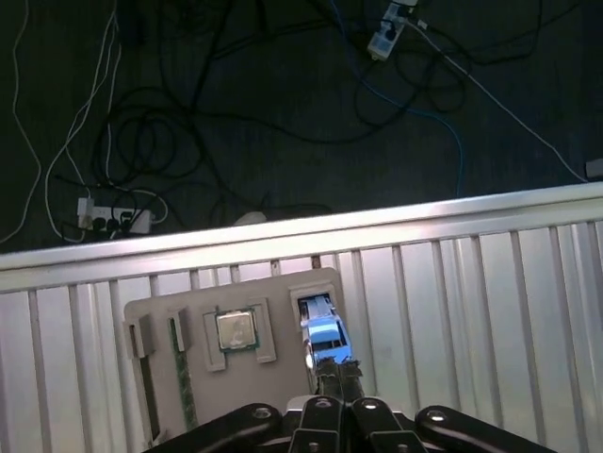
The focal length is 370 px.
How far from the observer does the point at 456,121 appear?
118.7 centimetres

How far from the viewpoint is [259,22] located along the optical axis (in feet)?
3.90

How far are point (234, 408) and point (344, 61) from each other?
111.5 centimetres

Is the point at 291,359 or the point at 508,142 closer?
the point at 291,359

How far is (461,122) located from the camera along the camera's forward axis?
3.893 ft

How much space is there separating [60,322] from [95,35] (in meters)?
1.19

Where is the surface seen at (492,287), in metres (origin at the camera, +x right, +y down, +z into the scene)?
(0.188, 0.055, 0.363)

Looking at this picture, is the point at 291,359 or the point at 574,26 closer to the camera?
the point at 291,359

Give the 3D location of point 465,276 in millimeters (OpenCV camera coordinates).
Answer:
(161, 44, 364)

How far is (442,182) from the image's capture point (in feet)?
3.86

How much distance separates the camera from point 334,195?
1169mm

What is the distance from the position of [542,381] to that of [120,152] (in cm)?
122.1

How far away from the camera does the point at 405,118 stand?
1186 mm

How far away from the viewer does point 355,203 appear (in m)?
1.17

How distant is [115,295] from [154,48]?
3.584 ft

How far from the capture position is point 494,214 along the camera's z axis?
1.204 feet

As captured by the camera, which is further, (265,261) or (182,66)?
(182,66)

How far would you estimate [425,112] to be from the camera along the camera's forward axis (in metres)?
1.19

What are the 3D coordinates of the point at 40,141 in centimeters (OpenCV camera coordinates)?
(-84.0, -28.9, 118.9)

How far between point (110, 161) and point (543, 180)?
138.4 cm

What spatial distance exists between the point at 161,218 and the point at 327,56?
737 mm
